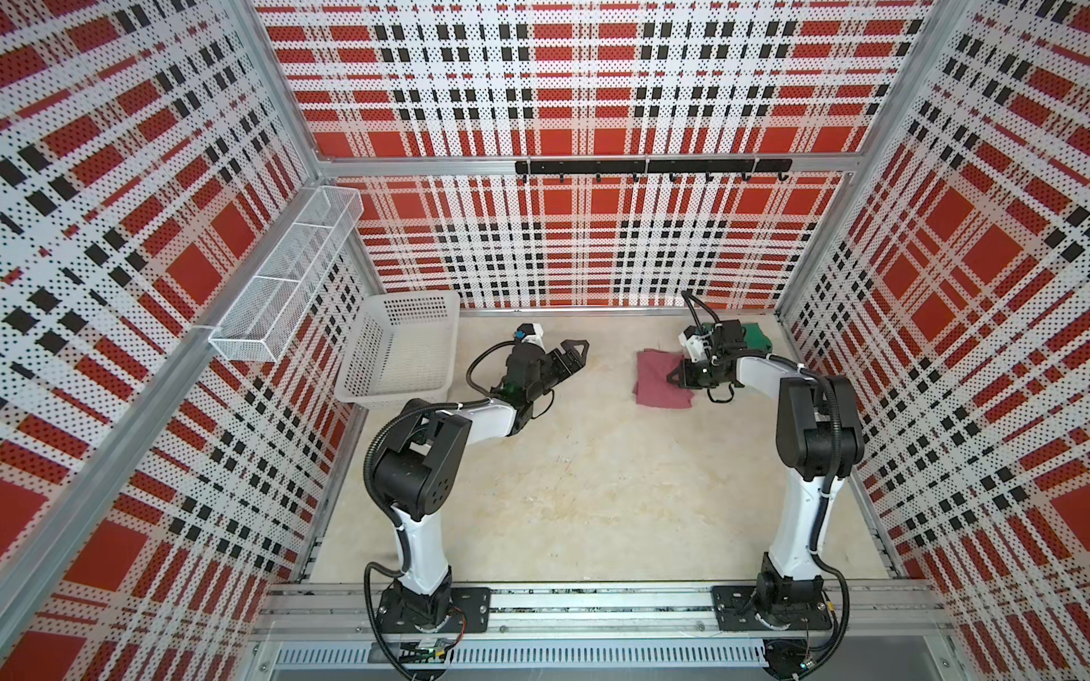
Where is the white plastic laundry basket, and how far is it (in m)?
(402, 346), 1.159 m
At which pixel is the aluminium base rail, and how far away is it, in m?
(351, 610), 0.764 m
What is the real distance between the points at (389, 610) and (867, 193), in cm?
129.9
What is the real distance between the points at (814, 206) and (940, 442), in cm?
58.5
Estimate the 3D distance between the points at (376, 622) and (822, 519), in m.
0.76
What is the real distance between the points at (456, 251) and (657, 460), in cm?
74.3
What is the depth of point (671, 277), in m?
1.22
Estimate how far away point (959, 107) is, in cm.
71.0
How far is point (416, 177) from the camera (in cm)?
94.9
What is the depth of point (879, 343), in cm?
89.2
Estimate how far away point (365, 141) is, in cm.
88.9
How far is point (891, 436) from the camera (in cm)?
86.5
